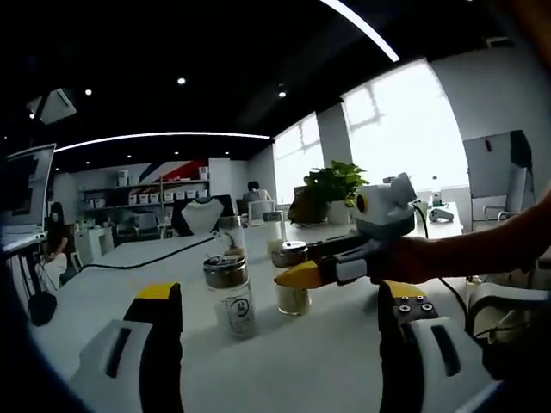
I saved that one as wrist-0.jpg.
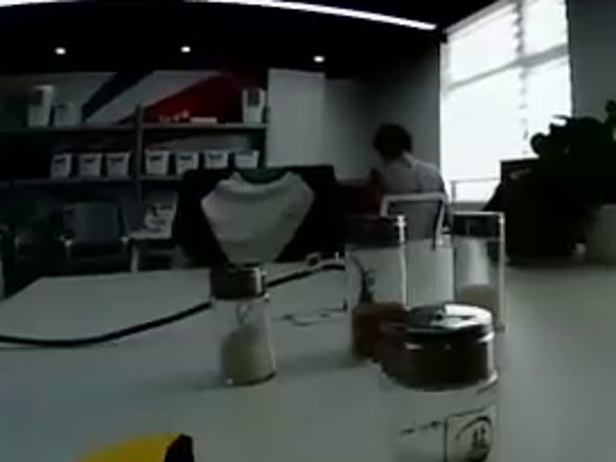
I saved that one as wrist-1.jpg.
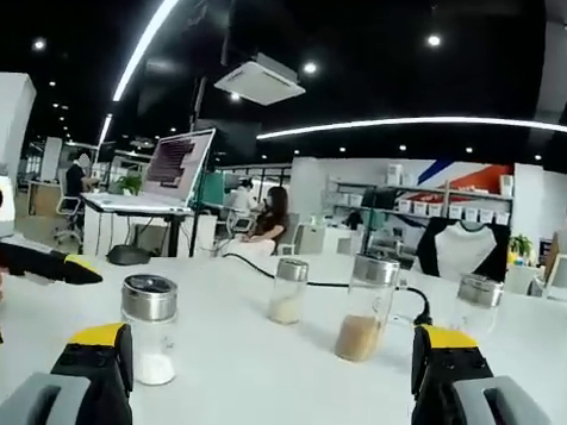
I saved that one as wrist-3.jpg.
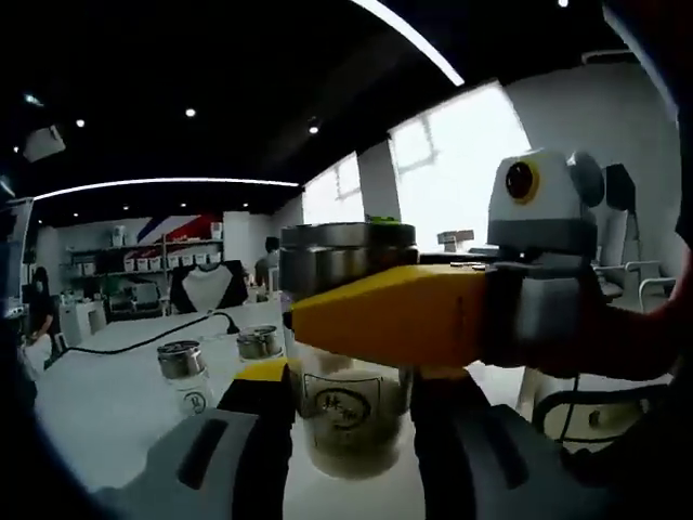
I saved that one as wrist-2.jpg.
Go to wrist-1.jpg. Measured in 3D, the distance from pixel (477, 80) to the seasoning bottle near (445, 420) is 418 centimeters.
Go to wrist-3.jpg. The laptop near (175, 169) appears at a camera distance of 71 centimeters.
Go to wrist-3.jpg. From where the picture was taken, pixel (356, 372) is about 22 centimeters away.
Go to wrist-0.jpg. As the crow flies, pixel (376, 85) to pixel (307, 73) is 110 centimeters.
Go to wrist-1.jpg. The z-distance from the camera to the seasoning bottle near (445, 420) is 15 centimeters.
